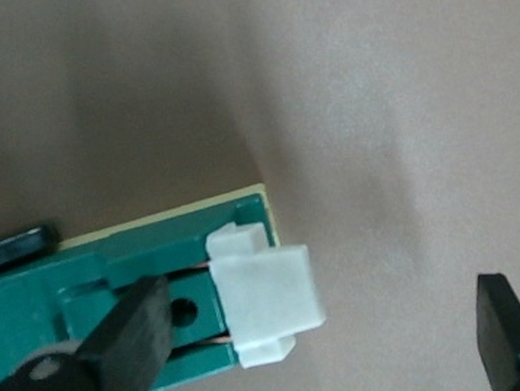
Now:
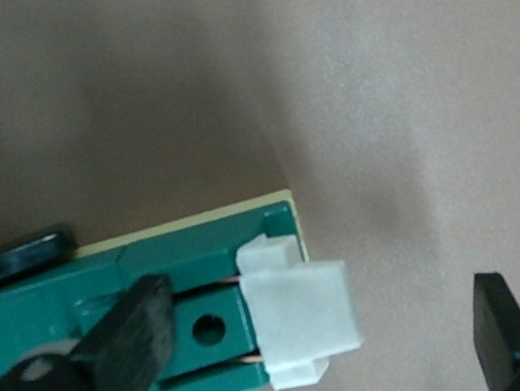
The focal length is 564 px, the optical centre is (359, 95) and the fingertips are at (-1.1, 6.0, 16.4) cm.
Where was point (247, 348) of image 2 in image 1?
[218, 329]
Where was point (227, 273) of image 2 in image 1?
[198, 259]
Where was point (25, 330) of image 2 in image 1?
[10, 317]
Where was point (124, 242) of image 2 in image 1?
[105, 234]
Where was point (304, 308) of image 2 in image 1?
[269, 290]
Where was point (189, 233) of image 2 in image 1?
[166, 224]
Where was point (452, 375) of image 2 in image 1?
[424, 360]
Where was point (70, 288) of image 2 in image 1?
[53, 277]
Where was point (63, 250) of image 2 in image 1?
[47, 243]
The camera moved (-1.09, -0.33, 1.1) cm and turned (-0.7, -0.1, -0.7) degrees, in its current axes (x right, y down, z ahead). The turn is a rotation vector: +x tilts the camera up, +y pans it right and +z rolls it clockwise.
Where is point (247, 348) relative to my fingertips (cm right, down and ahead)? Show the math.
Same point in image 1: (218, 329)
Lens distortion: small
Corrected for the turn = (218, 329) rotated by (0.7, 0.1, 0.7) degrees = (217, 319)
Disparity in x = 217 - 247 = -30 px
Pixels from centre = 217 - 359 = -142 px
Depth = (focal length × move right - pixels from centre × move ahead) / disparity = (564 × (-1.09) - (-142) × 1.1) / (-30) = (-614.76 - (-156.2)) / (-30) = -458.56 / (-30) = 15.3 cm
Right of the camera = (x - centre x) × depth / focal length = (247 - 359) × 15.3 / 564 = -3.0 cm
Down from the camera = (y - centre y) × depth / focal length = (348 - 95) × 15.3 / 564 = 6.9 cm
From the fingertips = (right, down, depth) - fingertips = (-3.0, 6.9, 15.3) - (-1.1, 6.0, 16.4) = (-1.9, 0.9, -1.1) cm
Would the fingertips close on that exact spot? maybe
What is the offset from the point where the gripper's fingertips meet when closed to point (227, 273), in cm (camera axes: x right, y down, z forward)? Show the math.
Same point in image 1: (198, 259)
Lens distortion: small
Corrected for the turn = (198, 259) rotated by (0.7, 0.1, 0.7) degrees = (198, 250)
Disparity in x = 198 - 227 = -29 px
Pixels from centre = 198 - 359 = -161 px
Depth = (focal length × move right - pixels from centre × move ahead) / disparity = (564 × (-1.09) - (-161) × 1.1) / (-29) = (-614.76 - (-177.1)) / (-29) = -437.66 / (-29) = 15.1 cm
Right of the camera = (x - centre x) × depth / focal length = (227 - 359) × 15.1 / 564 = -3.5 cm
Down from the camera = (y - centre y) × depth / focal length = (273 - 95) × 15.1 / 564 = 4.8 cm
From the fingertips = (right, down, depth) - fingertips = (-3.5, 4.8, 15.1) - (-1.1, 6.0, 16.4) = (-2.4, -1.2, -1.3) cm
Would the fingertips close on that exact spot? maybe
